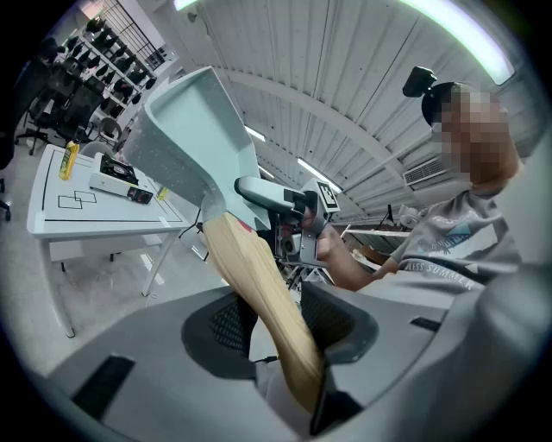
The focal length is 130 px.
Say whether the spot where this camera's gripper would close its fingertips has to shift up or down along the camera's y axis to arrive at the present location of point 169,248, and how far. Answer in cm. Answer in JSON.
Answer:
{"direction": "down", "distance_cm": 13.3}

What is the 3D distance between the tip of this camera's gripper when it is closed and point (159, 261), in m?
1.039

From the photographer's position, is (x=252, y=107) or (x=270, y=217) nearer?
(x=270, y=217)

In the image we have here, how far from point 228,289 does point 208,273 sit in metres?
1.994

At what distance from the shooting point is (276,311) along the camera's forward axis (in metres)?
0.077

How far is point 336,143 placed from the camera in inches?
81.45

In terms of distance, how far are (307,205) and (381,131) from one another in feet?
6.714

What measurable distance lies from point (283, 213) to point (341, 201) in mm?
4262

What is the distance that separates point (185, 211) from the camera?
2599mm

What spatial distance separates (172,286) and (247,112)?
4122 millimetres

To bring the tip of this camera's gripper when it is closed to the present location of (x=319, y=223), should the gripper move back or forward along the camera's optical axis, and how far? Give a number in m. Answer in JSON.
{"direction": "forward", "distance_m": 0.083}

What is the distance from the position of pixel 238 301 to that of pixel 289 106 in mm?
2876

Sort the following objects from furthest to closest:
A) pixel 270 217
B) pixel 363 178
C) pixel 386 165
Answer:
pixel 363 178 > pixel 386 165 > pixel 270 217

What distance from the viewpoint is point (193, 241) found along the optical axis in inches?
79.91

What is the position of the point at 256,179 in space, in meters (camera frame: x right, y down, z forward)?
(-0.027, -0.053, 0.160)

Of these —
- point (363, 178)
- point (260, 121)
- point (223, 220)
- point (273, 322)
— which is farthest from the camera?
point (260, 121)

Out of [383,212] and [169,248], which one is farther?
[383,212]

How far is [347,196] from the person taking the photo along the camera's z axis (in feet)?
11.269

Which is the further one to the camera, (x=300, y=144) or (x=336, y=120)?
(x=300, y=144)

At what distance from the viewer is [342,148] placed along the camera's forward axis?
2.057 m

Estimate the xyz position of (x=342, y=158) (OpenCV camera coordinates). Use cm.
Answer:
(130.7, -125.5, 231.0)

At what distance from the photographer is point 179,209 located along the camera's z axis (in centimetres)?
254.5

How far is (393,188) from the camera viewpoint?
1.881m

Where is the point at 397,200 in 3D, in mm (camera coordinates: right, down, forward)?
(2358, -399, 2025)

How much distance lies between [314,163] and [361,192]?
4.680 ft

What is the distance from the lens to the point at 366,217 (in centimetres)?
311.7

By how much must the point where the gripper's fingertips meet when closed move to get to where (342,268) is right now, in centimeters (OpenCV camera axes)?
(12.4, 4.3, 13.1)
